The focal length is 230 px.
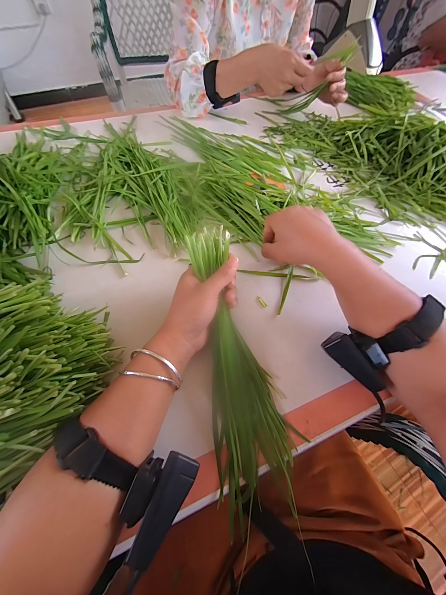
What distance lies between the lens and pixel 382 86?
2.011ft

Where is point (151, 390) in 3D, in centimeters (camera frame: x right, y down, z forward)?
(-6.7, 8.7, 21.2)

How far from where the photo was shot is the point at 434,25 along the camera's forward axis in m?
0.893

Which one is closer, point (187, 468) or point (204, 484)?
point (187, 468)

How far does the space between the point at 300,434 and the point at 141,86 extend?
198.5 centimetres

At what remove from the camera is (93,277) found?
0.329 metres

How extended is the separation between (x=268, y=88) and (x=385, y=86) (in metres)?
0.395

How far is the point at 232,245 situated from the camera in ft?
1.193

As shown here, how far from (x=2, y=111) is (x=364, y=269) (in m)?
2.364

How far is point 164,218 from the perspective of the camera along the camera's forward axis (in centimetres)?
36.8

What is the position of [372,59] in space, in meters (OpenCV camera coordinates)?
(0.925, -1.469, 1.390)

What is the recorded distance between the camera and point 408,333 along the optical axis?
9.07 inches

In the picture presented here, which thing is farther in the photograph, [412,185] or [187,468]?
[412,185]

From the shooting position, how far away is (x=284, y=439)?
24.7 cm

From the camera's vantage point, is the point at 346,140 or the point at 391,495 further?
the point at 391,495

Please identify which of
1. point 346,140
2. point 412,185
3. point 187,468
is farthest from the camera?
point 346,140

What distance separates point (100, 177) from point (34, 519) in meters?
0.458

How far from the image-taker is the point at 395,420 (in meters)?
0.372

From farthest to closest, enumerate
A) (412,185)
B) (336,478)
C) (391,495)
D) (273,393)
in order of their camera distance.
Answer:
(391,495) > (412,185) > (336,478) > (273,393)

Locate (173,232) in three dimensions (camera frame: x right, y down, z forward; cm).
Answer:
(-7.9, -10.4, 36.0)

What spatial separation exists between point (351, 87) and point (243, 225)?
63.8 cm

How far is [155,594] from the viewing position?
0.317m

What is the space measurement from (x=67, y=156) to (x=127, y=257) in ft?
0.939
